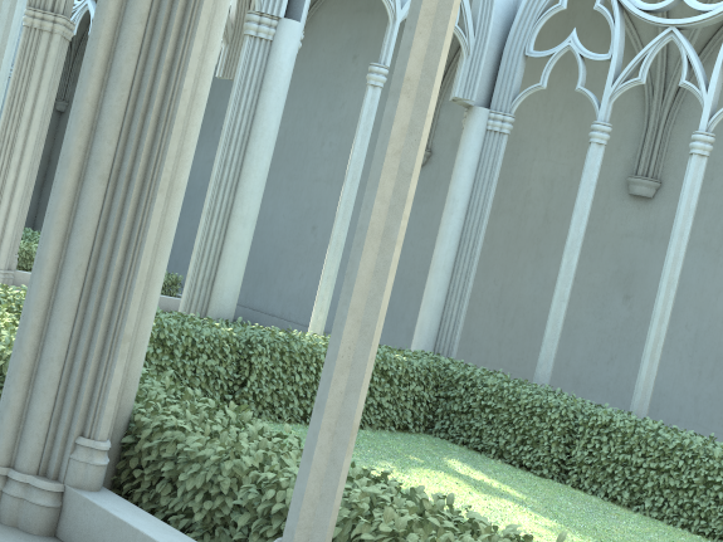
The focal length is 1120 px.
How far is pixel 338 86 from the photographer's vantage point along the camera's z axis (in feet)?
73.1

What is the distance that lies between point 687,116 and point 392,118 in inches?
561

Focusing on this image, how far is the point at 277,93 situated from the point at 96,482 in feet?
23.1

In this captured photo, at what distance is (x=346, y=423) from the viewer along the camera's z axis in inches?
154

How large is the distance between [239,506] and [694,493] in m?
7.03

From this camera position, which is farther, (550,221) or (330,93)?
(330,93)

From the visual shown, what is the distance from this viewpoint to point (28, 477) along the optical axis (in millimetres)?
4856

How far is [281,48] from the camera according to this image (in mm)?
11321

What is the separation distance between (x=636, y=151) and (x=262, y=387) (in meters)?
8.98

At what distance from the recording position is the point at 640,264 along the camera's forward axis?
17.3 meters

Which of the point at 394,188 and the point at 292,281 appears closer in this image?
the point at 394,188

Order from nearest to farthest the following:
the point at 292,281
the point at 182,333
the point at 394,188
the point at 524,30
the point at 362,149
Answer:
the point at 394,188 < the point at 182,333 < the point at 362,149 < the point at 524,30 < the point at 292,281

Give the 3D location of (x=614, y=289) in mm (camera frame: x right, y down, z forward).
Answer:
(3900, 284, 17570)

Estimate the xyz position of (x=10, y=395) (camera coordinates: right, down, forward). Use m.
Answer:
(-1.55, 0.55, 4.87)

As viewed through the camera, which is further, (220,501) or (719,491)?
(719,491)

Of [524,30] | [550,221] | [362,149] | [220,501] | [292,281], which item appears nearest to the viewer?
[220,501]

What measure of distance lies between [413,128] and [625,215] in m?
14.3

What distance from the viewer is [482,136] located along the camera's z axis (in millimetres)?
14184

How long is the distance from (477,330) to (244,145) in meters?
8.71

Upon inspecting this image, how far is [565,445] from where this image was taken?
39.2 feet

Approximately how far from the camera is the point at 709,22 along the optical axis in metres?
12.6

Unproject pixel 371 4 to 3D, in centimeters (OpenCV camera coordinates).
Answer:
(20, -530, 2203)

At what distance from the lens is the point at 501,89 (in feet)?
46.6
